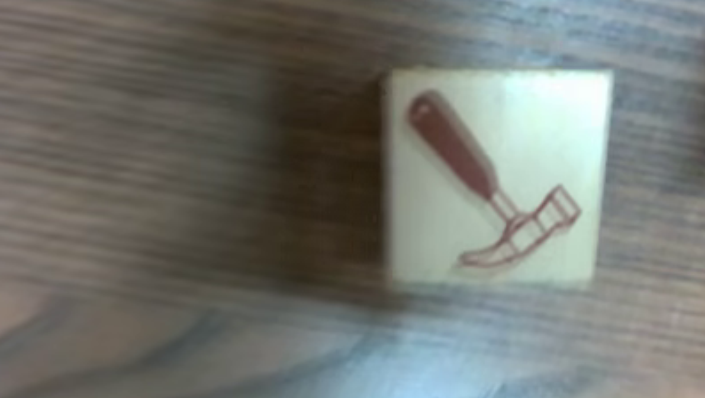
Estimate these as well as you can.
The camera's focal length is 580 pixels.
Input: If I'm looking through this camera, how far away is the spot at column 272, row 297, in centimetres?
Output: 11.7 centimeters
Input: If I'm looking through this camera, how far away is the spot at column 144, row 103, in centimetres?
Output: 11.1 centimeters
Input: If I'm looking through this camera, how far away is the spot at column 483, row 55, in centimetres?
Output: 10.4 centimeters
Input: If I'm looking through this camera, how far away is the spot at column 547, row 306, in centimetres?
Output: 11.4 centimeters
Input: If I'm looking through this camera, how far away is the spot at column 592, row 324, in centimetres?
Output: 11.4 centimeters
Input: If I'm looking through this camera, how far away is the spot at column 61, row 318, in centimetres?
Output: 12.2 centimeters
